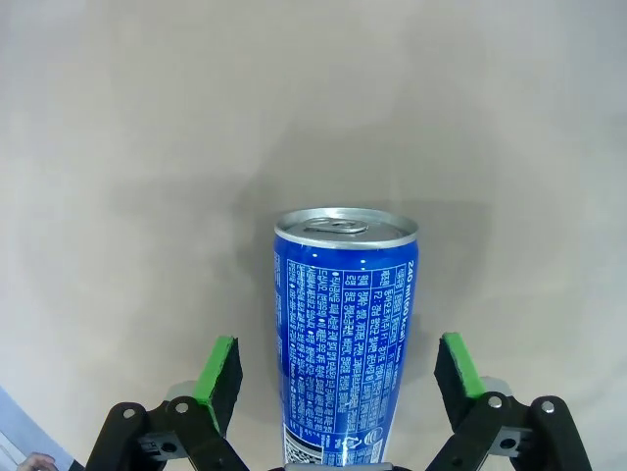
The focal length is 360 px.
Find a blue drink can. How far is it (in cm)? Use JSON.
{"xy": [345, 295], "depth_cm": 10.7}
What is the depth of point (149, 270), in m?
0.163
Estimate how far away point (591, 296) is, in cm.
14.6
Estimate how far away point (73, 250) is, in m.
0.166
